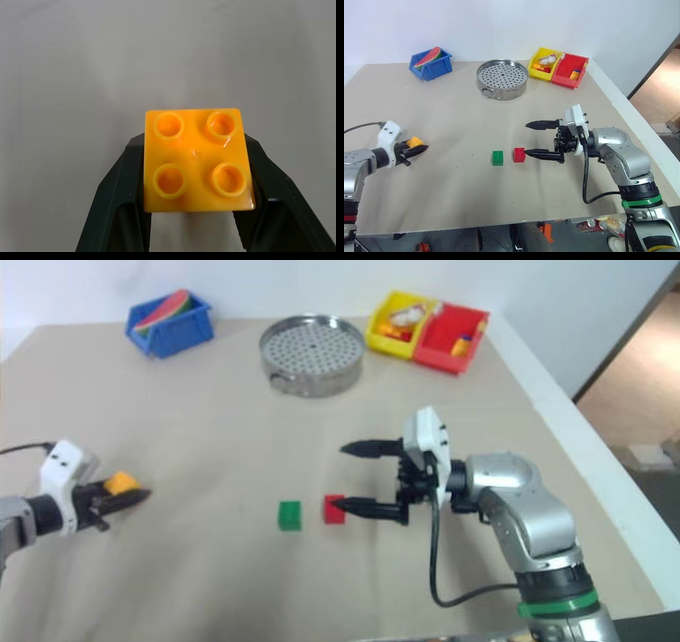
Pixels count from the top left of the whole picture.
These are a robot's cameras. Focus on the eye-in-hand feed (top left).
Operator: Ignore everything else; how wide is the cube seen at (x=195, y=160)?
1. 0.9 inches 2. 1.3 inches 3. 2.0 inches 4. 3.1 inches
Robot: 2. 1.3 inches
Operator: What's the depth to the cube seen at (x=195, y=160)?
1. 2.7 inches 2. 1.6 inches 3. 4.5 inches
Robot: 1. 2.7 inches
